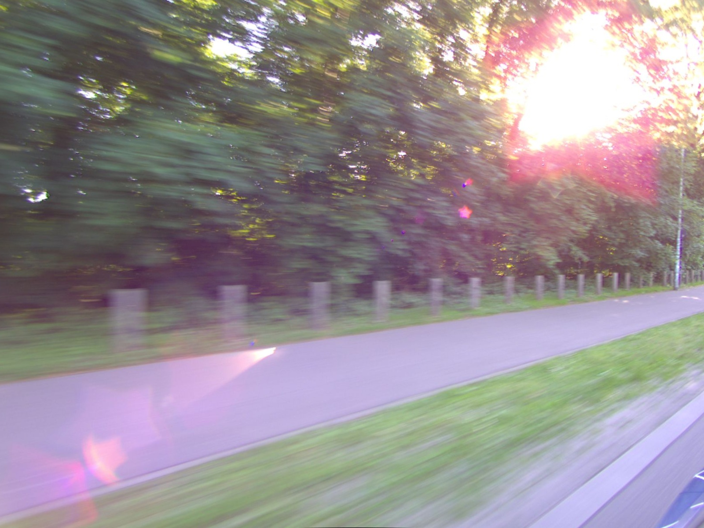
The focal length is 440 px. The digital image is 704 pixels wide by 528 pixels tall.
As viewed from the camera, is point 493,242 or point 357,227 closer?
point 357,227

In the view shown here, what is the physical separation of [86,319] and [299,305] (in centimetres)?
368

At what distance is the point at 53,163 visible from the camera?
23.9 feet

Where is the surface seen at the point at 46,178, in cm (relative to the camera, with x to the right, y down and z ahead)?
(-473, -127, 682)

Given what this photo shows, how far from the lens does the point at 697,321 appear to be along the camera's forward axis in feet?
33.4

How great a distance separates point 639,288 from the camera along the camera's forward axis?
18.8 m

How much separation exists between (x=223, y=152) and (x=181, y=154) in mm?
600

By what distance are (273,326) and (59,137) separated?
5.33m

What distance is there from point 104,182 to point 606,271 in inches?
823

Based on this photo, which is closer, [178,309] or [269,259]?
[178,309]

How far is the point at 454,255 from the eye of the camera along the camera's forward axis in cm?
1387

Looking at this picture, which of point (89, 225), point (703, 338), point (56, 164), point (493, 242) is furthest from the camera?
point (493, 242)

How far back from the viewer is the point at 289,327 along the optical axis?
780cm

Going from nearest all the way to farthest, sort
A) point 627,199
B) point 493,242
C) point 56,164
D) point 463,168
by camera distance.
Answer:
1. point 56,164
2. point 463,168
3. point 493,242
4. point 627,199

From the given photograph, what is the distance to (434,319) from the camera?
31.7 ft

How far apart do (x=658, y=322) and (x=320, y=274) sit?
781 centimetres

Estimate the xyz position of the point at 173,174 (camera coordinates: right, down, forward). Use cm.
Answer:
(-223, -108, 548)

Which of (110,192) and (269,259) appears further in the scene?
(269,259)

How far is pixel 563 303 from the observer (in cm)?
1354

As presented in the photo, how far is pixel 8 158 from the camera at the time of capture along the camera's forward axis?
5658mm

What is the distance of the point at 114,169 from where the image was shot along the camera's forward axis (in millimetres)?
5728

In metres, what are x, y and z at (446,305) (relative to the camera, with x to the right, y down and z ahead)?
(2.50, 1.05, 11.55)

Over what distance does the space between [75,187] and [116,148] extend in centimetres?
195
